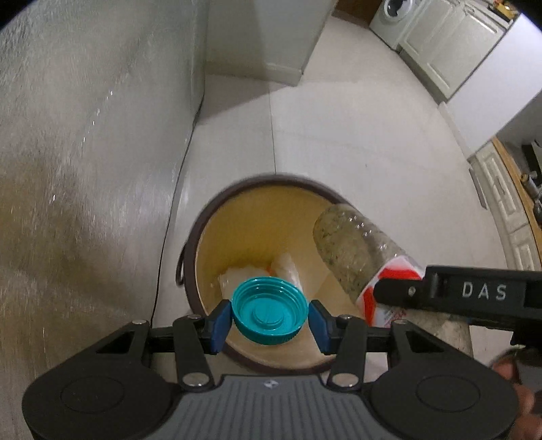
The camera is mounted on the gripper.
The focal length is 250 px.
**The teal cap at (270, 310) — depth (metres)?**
0.151 m

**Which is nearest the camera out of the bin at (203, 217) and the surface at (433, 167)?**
The bin at (203, 217)

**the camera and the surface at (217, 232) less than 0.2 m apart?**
Nope

